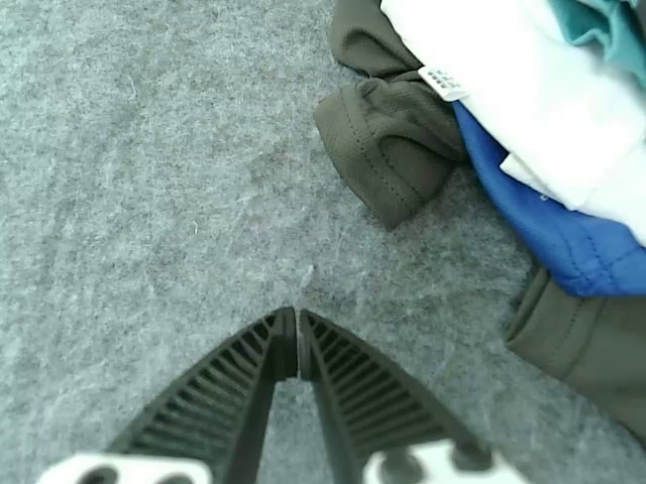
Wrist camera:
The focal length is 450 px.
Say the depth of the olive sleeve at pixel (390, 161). 16.2 centimetres
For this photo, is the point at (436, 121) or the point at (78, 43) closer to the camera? the point at (436, 121)
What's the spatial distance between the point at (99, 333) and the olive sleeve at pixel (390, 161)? 11.7 centimetres
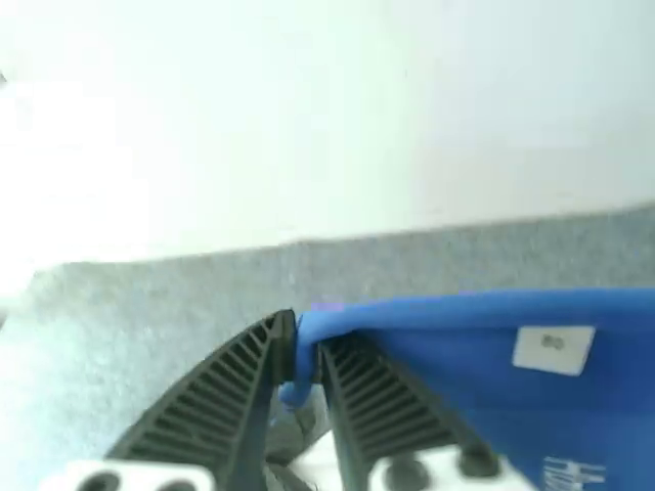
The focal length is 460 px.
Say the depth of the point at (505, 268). 50.8 centimetres
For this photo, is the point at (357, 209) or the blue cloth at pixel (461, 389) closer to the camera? the blue cloth at pixel (461, 389)
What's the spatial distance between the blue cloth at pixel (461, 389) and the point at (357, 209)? 44.8 centimetres
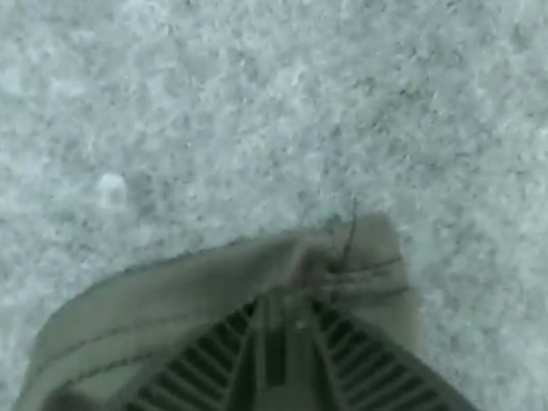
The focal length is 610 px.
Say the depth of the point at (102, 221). 12.3 centimetres
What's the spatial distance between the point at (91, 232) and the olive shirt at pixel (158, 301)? 1.9 centimetres
